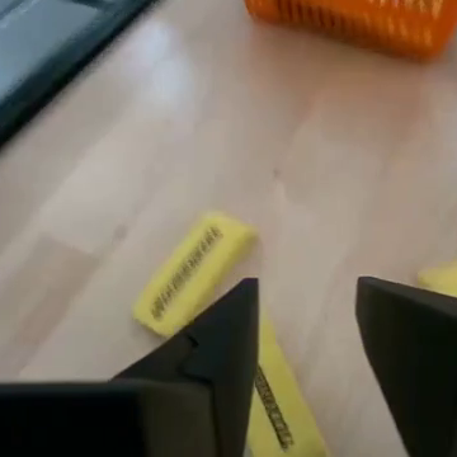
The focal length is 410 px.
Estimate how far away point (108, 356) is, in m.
0.155
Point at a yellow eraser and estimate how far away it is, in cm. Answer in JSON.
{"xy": [217, 241], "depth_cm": 16.7}
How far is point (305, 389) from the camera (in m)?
0.144
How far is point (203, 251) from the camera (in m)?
0.165
